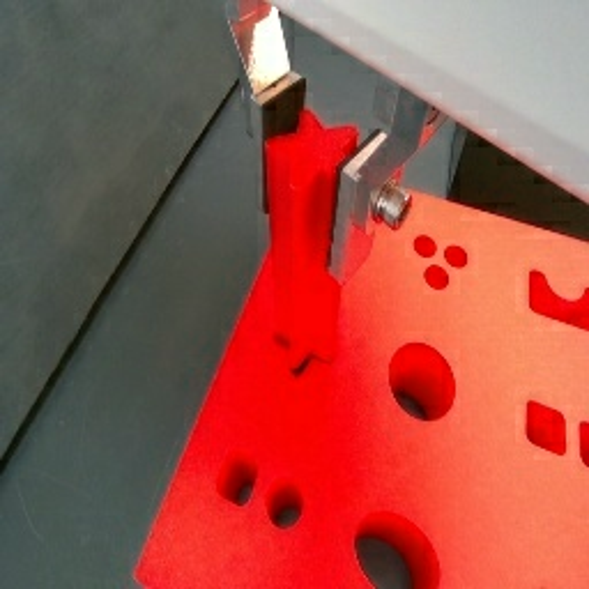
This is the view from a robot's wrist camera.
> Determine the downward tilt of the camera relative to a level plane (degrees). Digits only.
54
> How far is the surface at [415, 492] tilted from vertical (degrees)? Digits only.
89
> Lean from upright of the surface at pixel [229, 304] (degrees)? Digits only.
90
